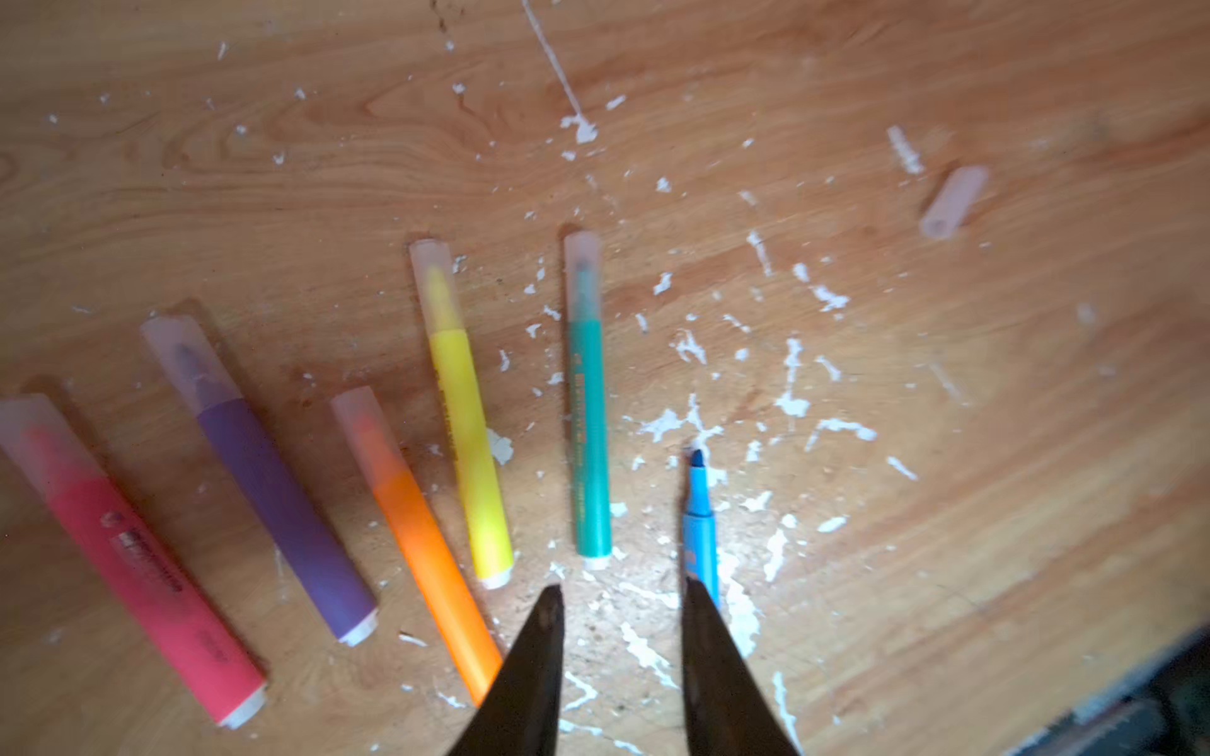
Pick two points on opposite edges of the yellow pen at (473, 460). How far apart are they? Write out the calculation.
True span ≈ 13.3 cm
Opposite edges: (428, 239), (499, 586)
Span in pixels = √((499 − 428)² + (586 − 239)²) = 354 px
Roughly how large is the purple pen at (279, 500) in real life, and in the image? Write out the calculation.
True span ≈ 13.3 cm
Opposite edges: (161, 317), (367, 636)
Span in pixels = √((367 − 161)² + (636 − 317)²) = 380 px
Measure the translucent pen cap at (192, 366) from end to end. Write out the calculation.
True span ≈ 3.6 cm
Opposite edges: (162, 317), (216, 404)
Span in pixels = √((216 − 162)² + (404 − 317)²) = 102 px
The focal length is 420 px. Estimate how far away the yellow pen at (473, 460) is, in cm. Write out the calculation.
Depth = focal length × true span / span in pixels = 420 × 13.3 / 354 = 15.8 cm
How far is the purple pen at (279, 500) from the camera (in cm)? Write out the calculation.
Depth = focal length × true span / span in pixels = 420 × 13.3 / 380 = 14.7 cm
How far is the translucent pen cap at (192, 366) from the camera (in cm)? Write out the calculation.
Depth = focal length × true span / span in pixels = 420 × 3.6 / 102 = 14.8 cm
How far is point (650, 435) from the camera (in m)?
0.195
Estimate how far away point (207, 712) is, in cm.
14.8
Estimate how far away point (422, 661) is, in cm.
17.2
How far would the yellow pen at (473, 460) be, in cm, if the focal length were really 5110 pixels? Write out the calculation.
Depth = focal length × true span / span in pixels = 5110 × 13.3 / 354 = 192.0 cm
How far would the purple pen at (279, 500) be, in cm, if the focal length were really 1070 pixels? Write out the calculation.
Depth = focal length × true span / span in pixels = 1070 × 13.3 / 380 = 37.5 cm
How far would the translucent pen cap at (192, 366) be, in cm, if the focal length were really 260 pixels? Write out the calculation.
Depth = focal length × true span / span in pixels = 260 × 3.6 / 102 = 9.2 cm
